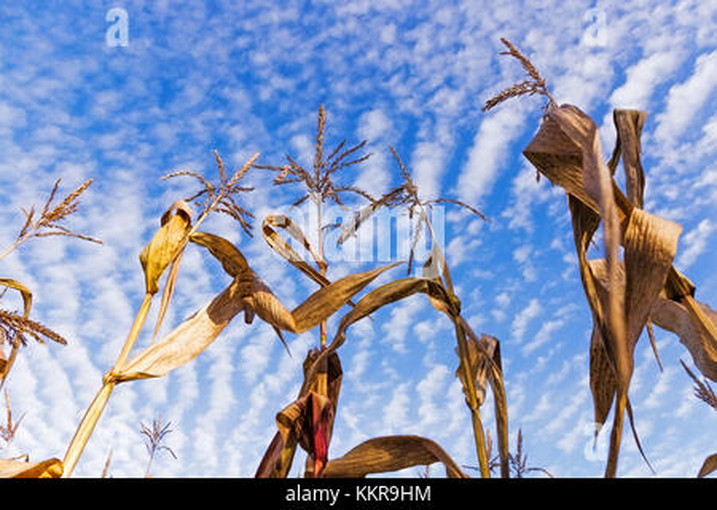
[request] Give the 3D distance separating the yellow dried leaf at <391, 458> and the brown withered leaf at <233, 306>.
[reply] about 50.1 cm
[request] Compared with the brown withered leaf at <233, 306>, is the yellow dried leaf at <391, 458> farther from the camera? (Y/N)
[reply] N
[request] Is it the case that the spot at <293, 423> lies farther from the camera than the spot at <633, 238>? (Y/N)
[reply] Y
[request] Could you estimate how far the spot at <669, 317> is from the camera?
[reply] about 115.5 cm
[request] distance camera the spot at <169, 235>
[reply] about 135.8 cm
